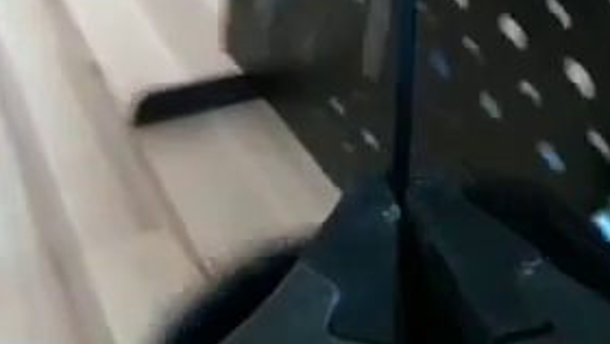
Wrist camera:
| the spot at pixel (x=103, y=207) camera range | 32 cm. |
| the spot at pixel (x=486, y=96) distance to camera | 21 cm. |
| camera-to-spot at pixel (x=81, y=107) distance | 37 cm. |
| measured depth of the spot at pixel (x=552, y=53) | 18 cm. |
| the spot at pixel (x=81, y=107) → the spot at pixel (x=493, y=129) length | 24 cm. |
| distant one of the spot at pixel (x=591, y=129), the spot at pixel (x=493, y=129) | The spot at pixel (x=493, y=129). |
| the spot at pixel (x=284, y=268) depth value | 16 cm. |
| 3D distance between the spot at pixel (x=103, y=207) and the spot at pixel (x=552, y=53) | 21 cm. |
